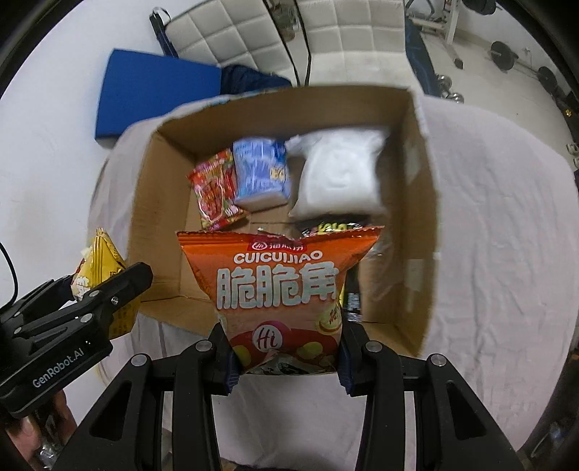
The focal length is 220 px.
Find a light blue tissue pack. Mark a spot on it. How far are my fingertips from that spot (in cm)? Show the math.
Where the fingertips would meet: pixel (289, 307), depth ~ 12.9 cm
Light blue tissue pack: pixel (264, 187), depth ~ 25.6 cm
Forward = object depth - fingertip depth = 25.6 - 12.9 = 12.7 cm
Right of the fingertips ~ -2.9 cm
Down from the fingertips ~ -10.5 cm
Distance = sqrt(forward**2 + right**2 + down**2) = sqrt(12.7**2 + (-2.9)**2 + (-10.5)**2) = 16.7 cm
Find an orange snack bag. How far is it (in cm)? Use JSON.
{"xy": [274, 290], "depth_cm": 7.3}
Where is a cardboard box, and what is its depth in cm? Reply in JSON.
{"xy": [397, 278], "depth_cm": 23.3}
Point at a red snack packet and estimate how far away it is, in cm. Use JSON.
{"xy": [212, 179], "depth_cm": 28.6}
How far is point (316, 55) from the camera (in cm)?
61.9
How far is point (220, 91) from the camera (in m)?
0.628
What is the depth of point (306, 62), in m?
0.638
